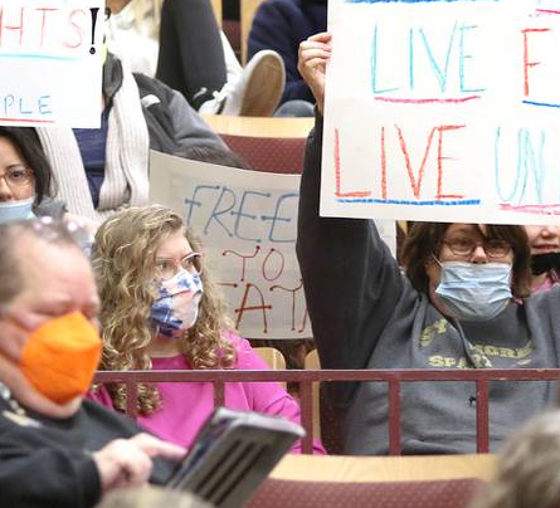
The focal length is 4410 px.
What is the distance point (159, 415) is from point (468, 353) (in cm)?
86

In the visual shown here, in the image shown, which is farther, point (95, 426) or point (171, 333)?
point (171, 333)

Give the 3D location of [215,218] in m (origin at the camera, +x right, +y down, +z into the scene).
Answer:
(-0.16, -0.09, 10.74)

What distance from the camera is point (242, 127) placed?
12.4 meters

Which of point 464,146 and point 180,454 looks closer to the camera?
point 180,454

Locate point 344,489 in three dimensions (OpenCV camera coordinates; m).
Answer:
(0.11, 0.41, 7.69)

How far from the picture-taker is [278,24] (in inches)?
559

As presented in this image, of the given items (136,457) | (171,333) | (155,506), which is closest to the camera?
(155,506)

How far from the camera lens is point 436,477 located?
7.71 m

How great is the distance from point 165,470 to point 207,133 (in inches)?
190

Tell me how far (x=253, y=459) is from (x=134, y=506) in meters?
1.50

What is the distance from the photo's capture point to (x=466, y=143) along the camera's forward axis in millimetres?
9456

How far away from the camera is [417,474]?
305 inches

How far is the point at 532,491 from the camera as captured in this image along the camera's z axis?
19.0ft

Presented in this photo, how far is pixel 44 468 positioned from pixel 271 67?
629cm

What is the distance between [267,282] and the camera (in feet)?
35.1

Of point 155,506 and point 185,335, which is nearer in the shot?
point 155,506

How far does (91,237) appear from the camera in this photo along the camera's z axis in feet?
34.3

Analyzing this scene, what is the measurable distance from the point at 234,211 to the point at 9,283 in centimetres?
362

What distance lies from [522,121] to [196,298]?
884 mm

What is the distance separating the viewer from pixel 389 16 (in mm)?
9466

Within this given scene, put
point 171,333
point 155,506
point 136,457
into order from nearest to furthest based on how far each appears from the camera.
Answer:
point 155,506 → point 136,457 → point 171,333

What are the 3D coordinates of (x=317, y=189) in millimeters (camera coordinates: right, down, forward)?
(81, -139, 9438)
